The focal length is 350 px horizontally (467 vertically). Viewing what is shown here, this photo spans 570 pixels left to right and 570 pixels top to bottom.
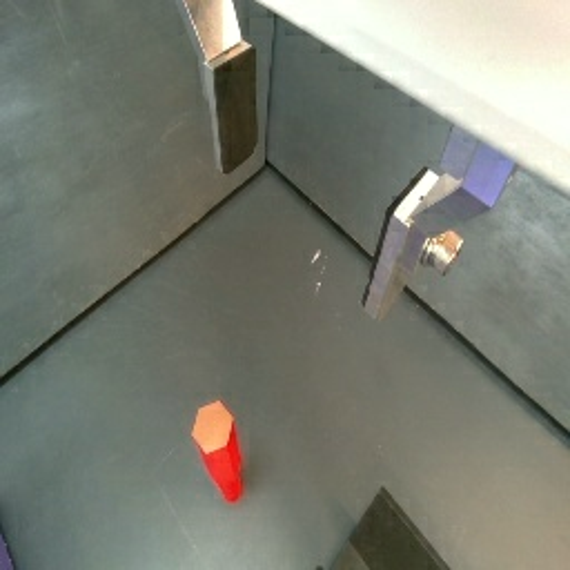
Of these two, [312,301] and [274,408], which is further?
[312,301]

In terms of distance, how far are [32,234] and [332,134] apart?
30.6 centimetres

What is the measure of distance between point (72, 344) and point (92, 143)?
145 millimetres

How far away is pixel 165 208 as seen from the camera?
37.2 cm

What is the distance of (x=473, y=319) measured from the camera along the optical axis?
0.320 m

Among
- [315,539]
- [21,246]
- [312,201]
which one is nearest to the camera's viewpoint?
[315,539]

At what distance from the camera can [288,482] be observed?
0.891 ft

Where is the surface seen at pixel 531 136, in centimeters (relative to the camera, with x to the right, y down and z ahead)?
(4.5, -2.0, 6.1)

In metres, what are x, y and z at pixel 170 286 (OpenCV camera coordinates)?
(-0.111, -0.001, 0.358)

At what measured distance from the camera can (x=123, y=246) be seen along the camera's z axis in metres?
0.351

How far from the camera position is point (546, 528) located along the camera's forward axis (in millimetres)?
257

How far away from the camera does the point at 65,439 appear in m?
0.285

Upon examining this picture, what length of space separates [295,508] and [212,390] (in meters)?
0.101

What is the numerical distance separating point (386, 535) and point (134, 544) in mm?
178

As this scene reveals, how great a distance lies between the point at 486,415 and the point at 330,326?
0.475 ft

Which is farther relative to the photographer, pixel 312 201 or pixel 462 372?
pixel 312 201

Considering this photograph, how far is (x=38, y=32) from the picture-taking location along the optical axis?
307 mm

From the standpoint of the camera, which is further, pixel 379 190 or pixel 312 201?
pixel 312 201

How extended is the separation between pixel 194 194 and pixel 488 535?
1.166ft

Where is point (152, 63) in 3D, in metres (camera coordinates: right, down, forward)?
(-0.130, -0.174, 0.358)

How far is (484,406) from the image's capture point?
30.0cm

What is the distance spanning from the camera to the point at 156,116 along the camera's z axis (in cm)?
36.3

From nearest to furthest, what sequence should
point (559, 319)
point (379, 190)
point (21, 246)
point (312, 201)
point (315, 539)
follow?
point (315, 539) → point (559, 319) → point (21, 246) → point (379, 190) → point (312, 201)
